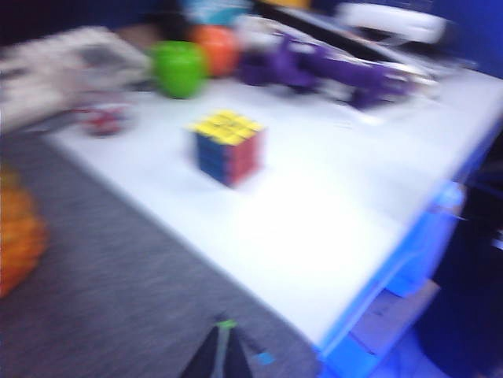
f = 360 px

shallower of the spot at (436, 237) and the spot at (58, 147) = spot at (58, 147)
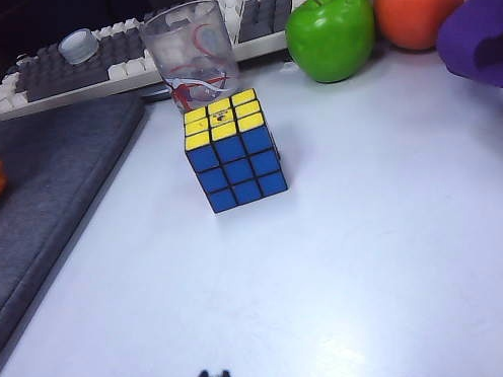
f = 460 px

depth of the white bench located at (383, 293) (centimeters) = 24
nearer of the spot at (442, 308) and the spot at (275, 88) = spot at (442, 308)
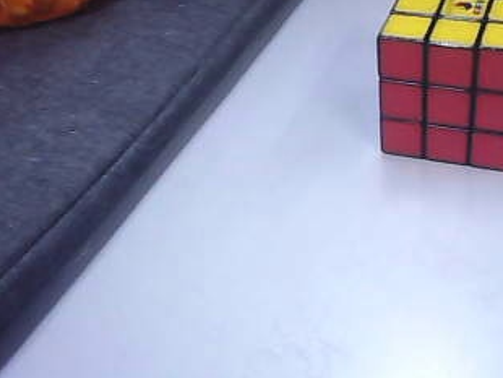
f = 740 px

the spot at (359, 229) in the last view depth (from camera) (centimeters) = 28
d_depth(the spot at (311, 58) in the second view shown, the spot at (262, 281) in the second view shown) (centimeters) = 14
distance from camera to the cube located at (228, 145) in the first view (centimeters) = 36
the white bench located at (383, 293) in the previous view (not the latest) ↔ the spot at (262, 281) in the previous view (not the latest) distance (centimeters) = 7
